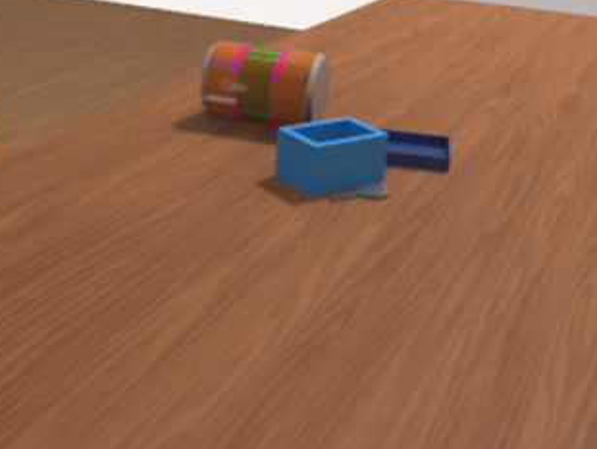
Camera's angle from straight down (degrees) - 66 degrees
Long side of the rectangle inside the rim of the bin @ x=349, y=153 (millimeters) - 62 mm
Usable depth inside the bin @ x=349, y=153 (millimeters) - 35 mm
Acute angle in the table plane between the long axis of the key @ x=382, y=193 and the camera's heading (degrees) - 60 degrees
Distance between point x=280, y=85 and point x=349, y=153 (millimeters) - 139 mm
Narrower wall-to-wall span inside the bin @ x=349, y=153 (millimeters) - 39 mm
